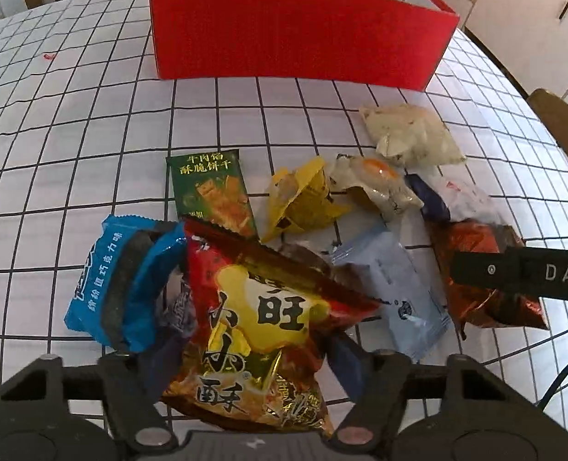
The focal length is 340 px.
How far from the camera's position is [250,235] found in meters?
0.209

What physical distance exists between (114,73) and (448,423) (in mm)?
362

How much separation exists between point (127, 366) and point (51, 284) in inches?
5.65

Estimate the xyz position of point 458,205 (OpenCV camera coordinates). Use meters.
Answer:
(0.126, -0.019, 0.225)

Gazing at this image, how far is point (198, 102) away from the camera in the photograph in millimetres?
276

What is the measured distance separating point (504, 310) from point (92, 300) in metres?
0.231

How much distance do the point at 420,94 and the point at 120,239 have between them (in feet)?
1.096

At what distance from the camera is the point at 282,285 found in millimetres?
145

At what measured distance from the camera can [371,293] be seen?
18.9cm

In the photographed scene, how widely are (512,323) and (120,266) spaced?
0.228m

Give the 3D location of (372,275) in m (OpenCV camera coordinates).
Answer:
(0.051, 0.025, 0.190)

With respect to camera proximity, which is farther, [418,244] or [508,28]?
[508,28]

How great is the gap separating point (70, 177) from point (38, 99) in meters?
0.129

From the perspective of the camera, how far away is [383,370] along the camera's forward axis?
8.7 cm

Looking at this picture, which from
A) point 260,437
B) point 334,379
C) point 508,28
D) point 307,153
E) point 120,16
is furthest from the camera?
point 508,28

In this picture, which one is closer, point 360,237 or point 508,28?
point 360,237

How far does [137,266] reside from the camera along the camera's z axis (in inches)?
6.20

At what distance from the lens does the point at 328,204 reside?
220 mm

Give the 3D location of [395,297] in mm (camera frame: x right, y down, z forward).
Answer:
(65, 38, 189)

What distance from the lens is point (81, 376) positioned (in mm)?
73

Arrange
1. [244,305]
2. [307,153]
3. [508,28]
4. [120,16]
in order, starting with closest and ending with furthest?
1. [244,305]
2. [307,153]
3. [120,16]
4. [508,28]

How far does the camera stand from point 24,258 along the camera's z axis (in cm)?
18.6

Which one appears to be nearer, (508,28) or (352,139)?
(352,139)
